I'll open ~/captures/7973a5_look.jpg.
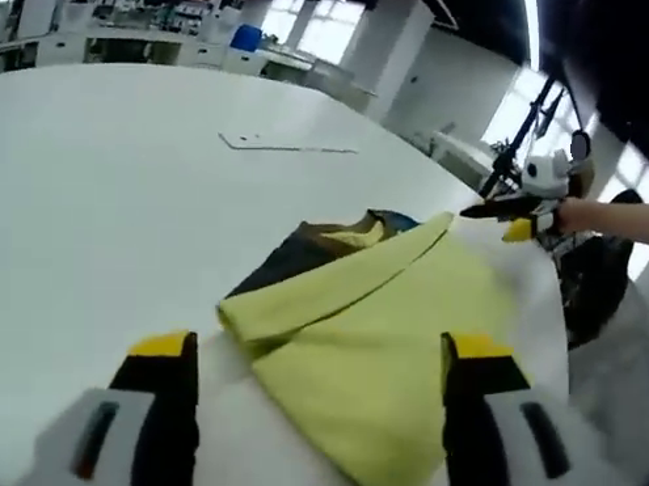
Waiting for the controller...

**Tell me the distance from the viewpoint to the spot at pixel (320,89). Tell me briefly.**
Maybe 2.46 m.

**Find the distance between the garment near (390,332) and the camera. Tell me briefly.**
Roughly 0.21 m from the viewpoint.

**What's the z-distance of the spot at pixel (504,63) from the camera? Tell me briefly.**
Looks like 3.42 m.

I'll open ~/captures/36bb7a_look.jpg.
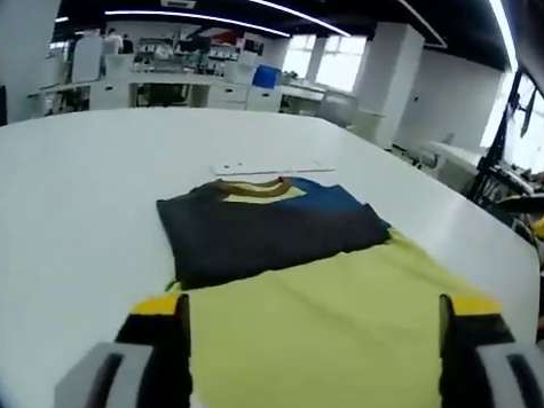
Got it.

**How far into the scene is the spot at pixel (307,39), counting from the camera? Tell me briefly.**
That's 5.71 m.

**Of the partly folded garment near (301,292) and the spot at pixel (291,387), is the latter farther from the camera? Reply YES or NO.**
NO.

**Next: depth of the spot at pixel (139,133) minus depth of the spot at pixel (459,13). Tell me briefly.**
Depth difference is -1.41 m.

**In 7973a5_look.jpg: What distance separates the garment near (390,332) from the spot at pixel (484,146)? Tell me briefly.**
Roughly 5.12 m in a straight line.

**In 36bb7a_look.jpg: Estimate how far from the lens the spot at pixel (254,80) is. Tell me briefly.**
Maybe 2.45 m.

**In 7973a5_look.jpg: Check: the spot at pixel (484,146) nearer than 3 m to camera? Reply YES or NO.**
NO.

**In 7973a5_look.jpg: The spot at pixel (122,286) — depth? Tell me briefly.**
The camera is 0.15 m from the spot at pixel (122,286).

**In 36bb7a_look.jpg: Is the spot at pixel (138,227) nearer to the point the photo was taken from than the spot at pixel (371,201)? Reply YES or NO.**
YES.

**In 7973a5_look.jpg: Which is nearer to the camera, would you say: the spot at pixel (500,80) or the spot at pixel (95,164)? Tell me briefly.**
Closer: the spot at pixel (95,164)

